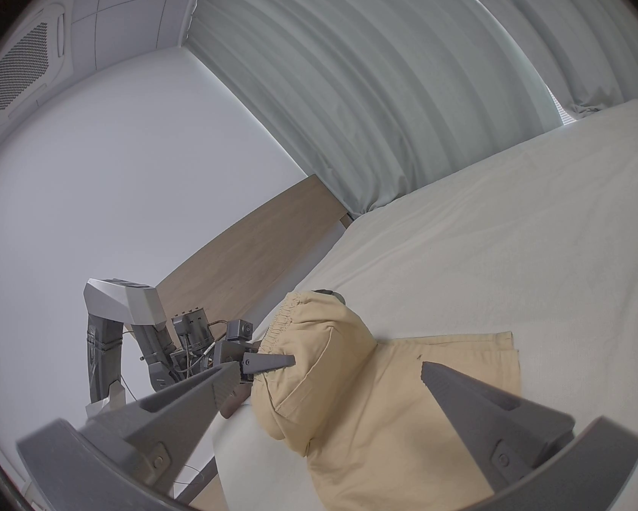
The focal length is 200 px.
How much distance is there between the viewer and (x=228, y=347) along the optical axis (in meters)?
0.23

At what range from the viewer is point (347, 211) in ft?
4.84

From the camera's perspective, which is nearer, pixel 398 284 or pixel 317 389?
pixel 317 389

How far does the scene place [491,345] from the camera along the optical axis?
17.4 centimetres

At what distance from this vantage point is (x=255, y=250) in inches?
41.89

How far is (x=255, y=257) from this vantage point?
105.1 centimetres

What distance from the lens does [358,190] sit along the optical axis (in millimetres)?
1342

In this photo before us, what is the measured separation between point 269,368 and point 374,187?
1.27m

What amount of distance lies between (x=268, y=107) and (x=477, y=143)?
4.476 ft

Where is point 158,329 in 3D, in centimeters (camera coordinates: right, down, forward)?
(-27.1, 12.0, 26.4)

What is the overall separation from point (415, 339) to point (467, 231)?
1.064 feet

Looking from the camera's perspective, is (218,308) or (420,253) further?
(218,308)

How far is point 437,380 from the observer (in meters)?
0.07

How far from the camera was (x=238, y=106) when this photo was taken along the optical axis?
1.32 meters

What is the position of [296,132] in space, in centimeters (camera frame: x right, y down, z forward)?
(-16.8, -88.7, 129.8)

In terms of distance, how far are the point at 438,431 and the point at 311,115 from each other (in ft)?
5.04

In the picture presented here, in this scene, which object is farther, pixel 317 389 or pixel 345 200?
pixel 345 200

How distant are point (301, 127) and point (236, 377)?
150.5 centimetres

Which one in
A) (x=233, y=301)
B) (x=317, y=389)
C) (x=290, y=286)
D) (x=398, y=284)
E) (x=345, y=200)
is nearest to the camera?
(x=317, y=389)

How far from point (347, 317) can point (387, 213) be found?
92.8 cm

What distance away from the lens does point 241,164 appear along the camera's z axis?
1.22m

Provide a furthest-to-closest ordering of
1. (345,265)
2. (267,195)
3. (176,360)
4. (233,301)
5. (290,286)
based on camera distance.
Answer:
(267,195) > (290,286) > (233,301) > (345,265) > (176,360)

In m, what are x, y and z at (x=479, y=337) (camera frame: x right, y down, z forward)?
(0.213, 0.107, 0.200)
